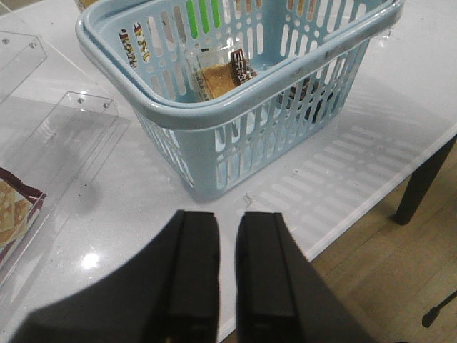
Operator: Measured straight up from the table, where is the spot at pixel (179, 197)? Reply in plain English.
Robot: The spot at pixel (179, 197) is 0 millimetres above the table.
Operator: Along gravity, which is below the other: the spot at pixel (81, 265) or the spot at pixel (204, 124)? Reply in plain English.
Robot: Of the spot at pixel (81, 265) and the spot at pixel (204, 124), the spot at pixel (81, 265) is lower.
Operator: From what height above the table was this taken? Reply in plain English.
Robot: The lens's height over the table is 374 millimetres.
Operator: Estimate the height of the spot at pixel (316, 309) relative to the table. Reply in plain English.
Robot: The spot at pixel (316, 309) is 298 millimetres above the table.
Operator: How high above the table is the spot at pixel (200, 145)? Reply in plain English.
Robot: The spot at pixel (200, 145) is 123 millimetres above the table.
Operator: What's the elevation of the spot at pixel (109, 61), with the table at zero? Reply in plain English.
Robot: Relative to the table, the height of the spot at pixel (109, 61) is 182 millimetres.
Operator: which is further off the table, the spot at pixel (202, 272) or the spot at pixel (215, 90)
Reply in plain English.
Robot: The one that's higher is the spot at pixel (202, 272).
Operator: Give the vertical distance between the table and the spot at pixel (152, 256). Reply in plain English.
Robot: Relative to the table, the height of the spot at pixel (152, 256) is 293 millimetres.
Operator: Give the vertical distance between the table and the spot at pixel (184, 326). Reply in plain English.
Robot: Relative to the table, the height of the spot at pixel (184, 326) is 299 millimetres.
